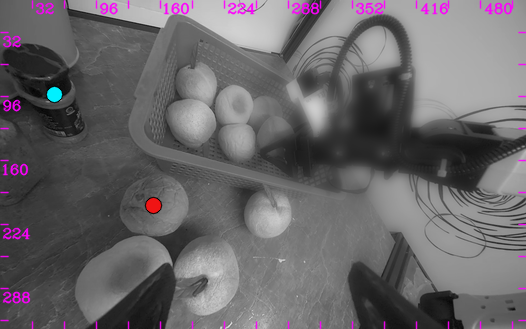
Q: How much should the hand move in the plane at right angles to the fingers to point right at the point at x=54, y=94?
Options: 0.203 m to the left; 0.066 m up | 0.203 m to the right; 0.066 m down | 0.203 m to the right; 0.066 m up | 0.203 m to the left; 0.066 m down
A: 0.203 m to the left; 0.066 m up
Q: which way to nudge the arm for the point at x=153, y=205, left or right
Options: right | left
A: left
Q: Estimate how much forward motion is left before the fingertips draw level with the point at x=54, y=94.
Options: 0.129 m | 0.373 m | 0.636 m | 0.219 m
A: 0.129 m
